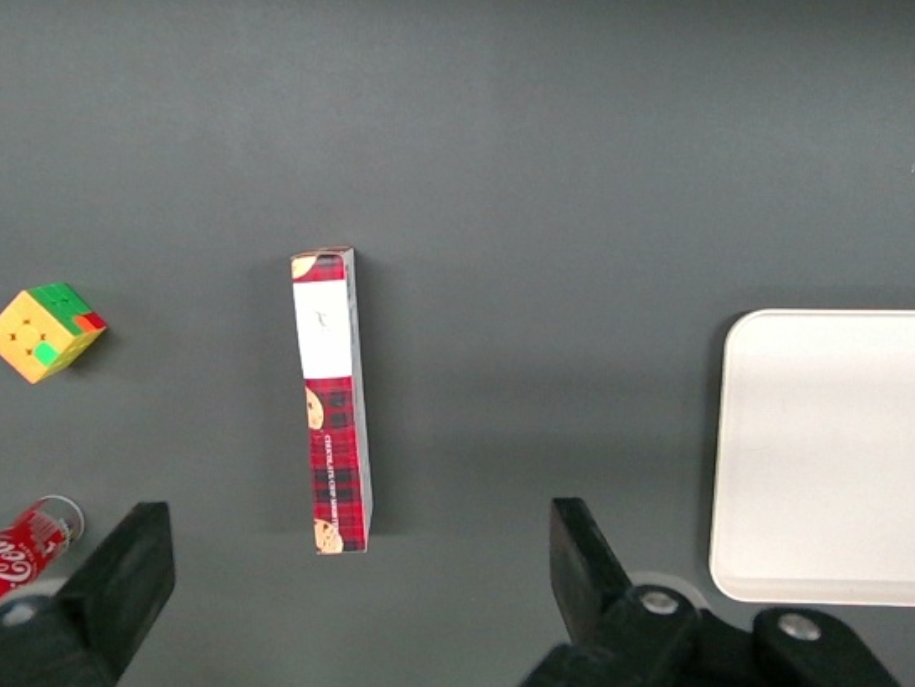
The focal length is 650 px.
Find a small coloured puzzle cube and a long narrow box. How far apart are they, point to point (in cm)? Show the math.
Small coloured puzzle cube: pixel (44, 330), depth: about 53.0 cm
Long narrow box: pixel (330, 399), depth: about 49.2 cm
Gap in the image plane: about 24.5 cm
Depth gap = 53.0 - 49.2 = 3.8 cm
Total distance = sqrt(gap in the image plane^2 + depth gap^2) = sqrt(24.5^2 + 3.8^2) = 24.8 cm
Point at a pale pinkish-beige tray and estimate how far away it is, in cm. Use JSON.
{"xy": [827, 453], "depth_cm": 56.8}
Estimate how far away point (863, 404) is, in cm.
56.1
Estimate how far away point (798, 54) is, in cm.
52.5
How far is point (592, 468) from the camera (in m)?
0.581
